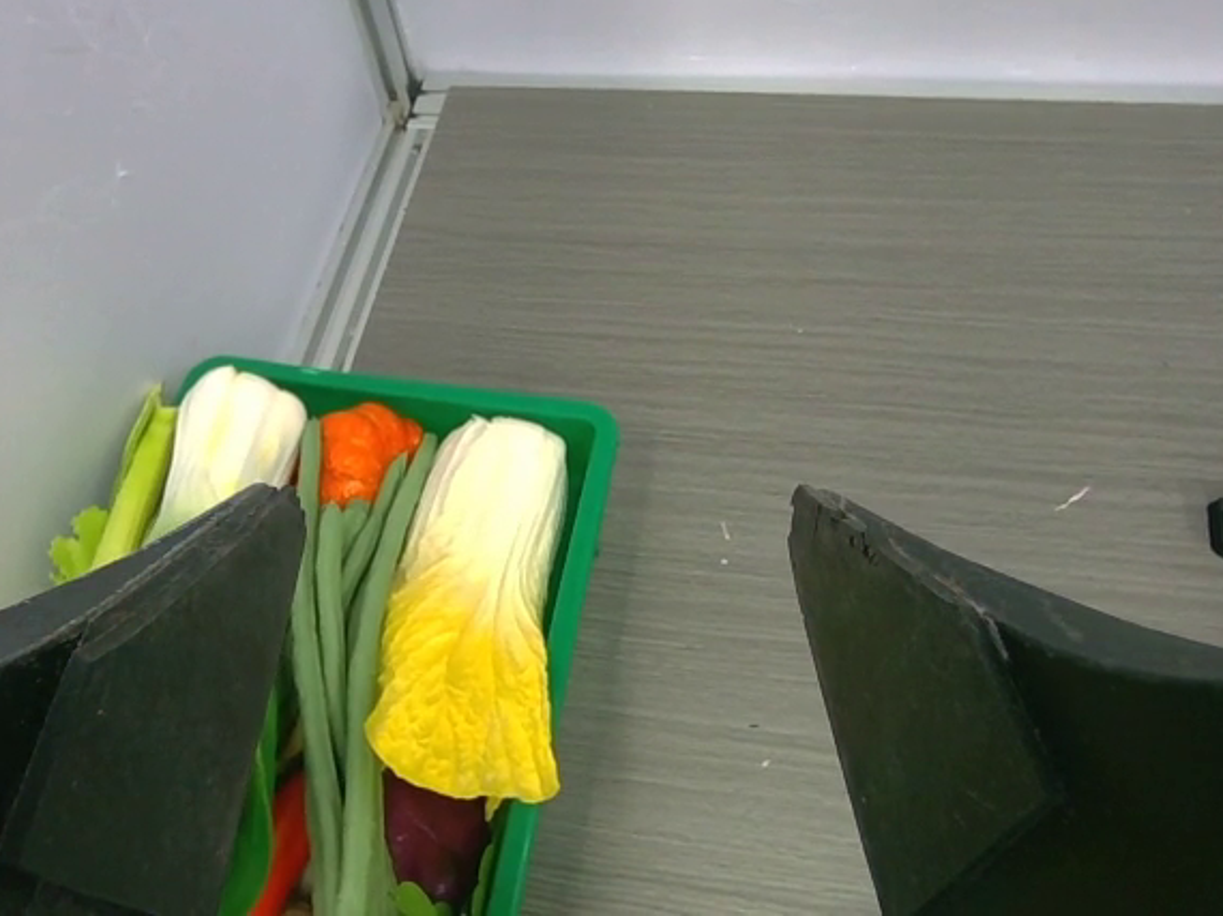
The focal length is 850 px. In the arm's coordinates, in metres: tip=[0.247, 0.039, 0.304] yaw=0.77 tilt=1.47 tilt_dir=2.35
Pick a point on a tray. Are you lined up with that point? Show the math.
Tray: at (593, 468)
Going straight down, the gripper lands at: (613, 793)
Gap right in the picture ~ -0.001 m
Gap up in the picture ~ 0.136 m
Picture right, in the arm's axes = (cos(yaw), sin(yaw)) = (cos(0.77), sin(0.77)) = (0.718, 0.696)
Picture up, in the arm's axes = (-sin(yaw), cos(yaw)) = (-0.696, 0.718)
Move = gap right * picture right + gap up * picture up = -0.001 * (0.718, 0.696) + 0.136 * (-0.696, 0.718) = (-0.095, 0.097) m
Target = tip + move = (0.247, 0.039) + (-0.095, 0.097) = (0.152, 0.136) m
Distance to move = sqrt((-0.095)**2 + 0.097**2) = 0.136 m
Lined up (within 0.02 m)? 0.136 >= 0.02, so no
